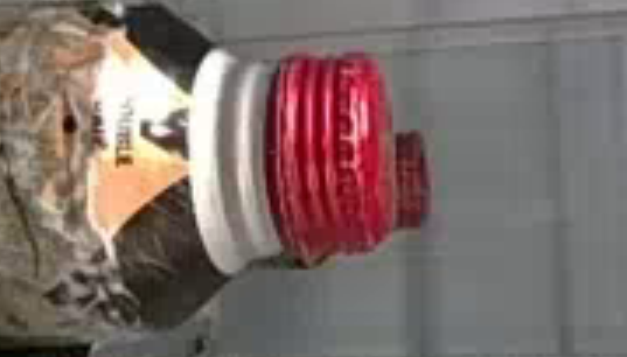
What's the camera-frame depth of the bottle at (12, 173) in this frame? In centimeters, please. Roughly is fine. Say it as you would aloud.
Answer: twelve centimetres
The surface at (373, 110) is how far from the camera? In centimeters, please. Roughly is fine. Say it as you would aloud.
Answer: thirteen centimetres
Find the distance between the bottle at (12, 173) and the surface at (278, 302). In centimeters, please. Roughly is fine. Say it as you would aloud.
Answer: thirty-five centimetres
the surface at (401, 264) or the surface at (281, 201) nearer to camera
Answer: the surface at (281, 201)
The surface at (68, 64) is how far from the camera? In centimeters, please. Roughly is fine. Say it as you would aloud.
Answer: thirteen centimetres
